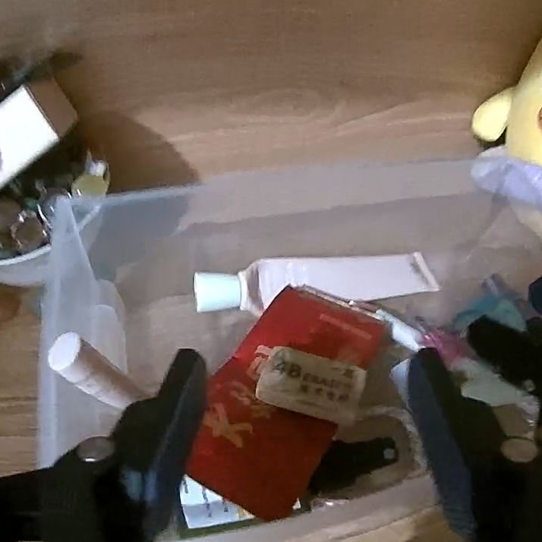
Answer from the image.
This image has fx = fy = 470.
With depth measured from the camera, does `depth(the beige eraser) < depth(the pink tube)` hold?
yes
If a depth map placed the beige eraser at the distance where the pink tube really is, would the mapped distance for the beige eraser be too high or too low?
too high
